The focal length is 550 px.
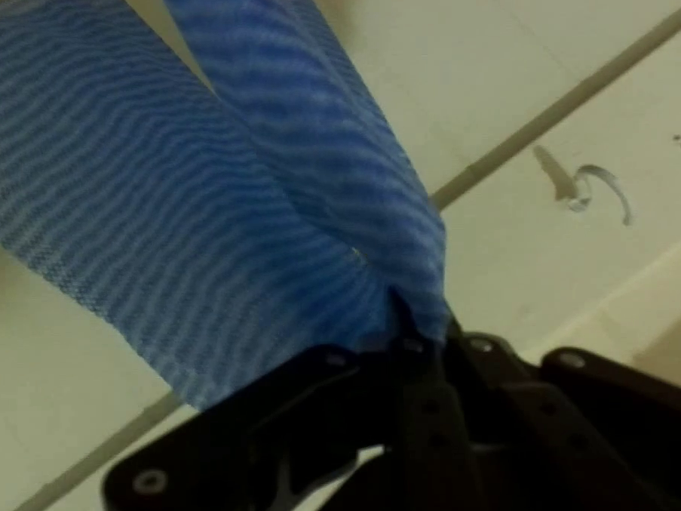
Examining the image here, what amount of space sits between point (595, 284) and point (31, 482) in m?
0.360

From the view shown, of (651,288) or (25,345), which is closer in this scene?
(651,288)

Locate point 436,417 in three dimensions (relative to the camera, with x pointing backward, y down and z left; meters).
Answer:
(-0.095, 0.028, -0.016)

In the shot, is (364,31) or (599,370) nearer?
(599,370)

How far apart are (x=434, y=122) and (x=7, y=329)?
313mm

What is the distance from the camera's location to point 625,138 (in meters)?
0.310

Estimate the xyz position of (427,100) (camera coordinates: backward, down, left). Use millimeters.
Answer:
(-350, -97, -54)

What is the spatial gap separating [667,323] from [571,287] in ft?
0.187

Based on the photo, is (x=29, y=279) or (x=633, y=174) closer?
(x=633, y=174)

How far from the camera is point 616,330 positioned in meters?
0.313

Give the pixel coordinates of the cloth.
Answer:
(187, 214)

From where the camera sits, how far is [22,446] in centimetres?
34.7

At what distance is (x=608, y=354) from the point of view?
1.022 feet

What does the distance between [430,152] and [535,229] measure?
0.258ft

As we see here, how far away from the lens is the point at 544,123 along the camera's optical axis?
33.6 centimetres

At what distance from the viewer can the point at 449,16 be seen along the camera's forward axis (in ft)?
1.169

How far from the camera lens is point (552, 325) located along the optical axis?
0.305 meters

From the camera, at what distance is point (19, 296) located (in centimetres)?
36.5
